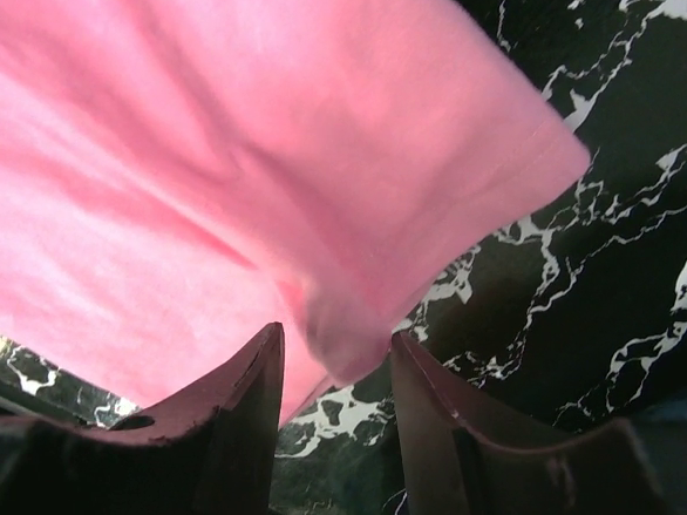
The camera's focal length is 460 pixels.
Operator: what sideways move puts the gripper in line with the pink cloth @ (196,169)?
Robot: Something like 4.4 centimeters left.
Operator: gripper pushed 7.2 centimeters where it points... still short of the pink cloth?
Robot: nope
